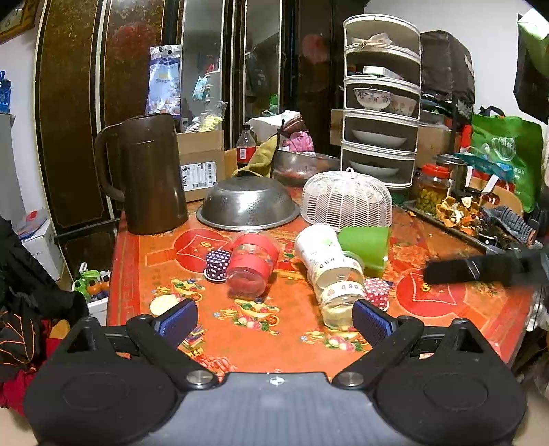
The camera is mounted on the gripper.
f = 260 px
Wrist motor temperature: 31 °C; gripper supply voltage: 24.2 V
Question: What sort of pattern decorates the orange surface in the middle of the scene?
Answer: Flowers and leaves

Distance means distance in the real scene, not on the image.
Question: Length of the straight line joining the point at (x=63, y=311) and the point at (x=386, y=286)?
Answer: 99.9cm

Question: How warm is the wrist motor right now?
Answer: The wrist motor is at 31 °C.

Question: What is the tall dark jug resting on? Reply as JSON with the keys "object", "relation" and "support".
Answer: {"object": "tall dark jug", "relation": "on", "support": "table"}

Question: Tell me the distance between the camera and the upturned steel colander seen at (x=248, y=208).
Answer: 54.9cm

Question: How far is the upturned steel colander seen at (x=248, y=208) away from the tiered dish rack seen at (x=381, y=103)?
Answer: 44.7cm

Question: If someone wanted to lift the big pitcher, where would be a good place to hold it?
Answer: By its side handle

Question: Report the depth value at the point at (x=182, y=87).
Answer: 91.2cm

